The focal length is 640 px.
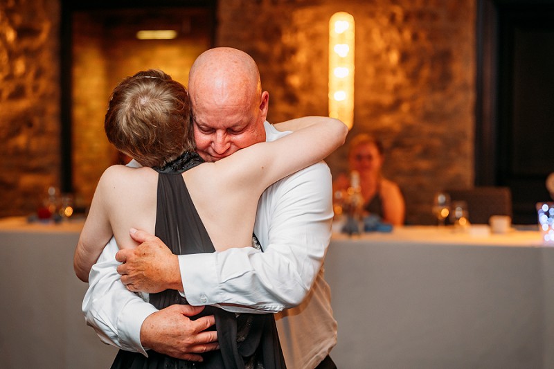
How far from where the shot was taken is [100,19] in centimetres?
661

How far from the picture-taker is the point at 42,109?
6.32 m

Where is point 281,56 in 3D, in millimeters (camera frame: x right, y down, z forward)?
(42, -1204, 6012)

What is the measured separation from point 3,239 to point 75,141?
2.88 meters

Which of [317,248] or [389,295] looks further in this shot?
[389,295]

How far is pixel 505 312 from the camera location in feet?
10.7

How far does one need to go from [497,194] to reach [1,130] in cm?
439

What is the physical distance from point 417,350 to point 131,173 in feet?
7.60

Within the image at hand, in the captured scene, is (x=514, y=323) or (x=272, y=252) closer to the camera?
(x=272, y=252)

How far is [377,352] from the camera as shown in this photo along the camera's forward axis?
3.40 metres

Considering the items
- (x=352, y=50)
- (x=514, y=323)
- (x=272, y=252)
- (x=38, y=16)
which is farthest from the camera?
(x=38, y=16)

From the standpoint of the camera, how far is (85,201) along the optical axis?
6.45 metres

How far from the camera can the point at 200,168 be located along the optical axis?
151cm

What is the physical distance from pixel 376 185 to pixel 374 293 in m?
1.90

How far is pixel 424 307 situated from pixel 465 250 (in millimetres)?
364

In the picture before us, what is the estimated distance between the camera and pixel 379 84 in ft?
19.4

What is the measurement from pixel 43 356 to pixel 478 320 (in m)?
2.39

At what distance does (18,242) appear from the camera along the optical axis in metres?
3.73

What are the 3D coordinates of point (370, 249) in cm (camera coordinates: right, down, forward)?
(51, 35, 344)

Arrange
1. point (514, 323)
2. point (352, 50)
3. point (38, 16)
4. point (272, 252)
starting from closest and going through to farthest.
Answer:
point (272, 252), point (514, 323), point (352, 50), point (38, 16)

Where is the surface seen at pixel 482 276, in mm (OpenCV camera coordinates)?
(1054, 473, 3283)

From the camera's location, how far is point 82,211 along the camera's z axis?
6.16m

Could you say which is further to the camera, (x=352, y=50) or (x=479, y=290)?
(x=352, y=50)
